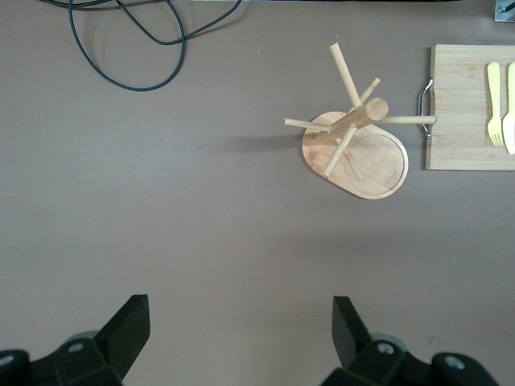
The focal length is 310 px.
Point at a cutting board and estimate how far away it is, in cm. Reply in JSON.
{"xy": [460, 145], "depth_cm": 60.6}
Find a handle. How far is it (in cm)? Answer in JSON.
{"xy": [492, 70], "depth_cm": 59.0}
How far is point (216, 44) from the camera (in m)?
0.601
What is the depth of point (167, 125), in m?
0.611
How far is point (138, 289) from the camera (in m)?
0.633
